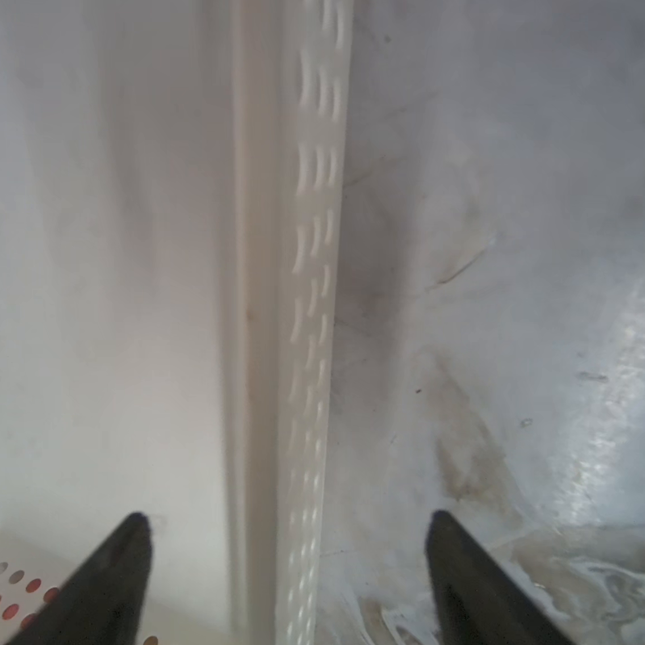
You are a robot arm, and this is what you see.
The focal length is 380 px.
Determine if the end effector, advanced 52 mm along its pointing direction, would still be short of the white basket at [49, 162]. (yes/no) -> yes
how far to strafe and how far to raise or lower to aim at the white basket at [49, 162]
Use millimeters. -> 104 mm left / 69 mm up
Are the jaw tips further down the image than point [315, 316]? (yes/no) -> yes
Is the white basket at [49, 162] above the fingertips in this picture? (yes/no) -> yes
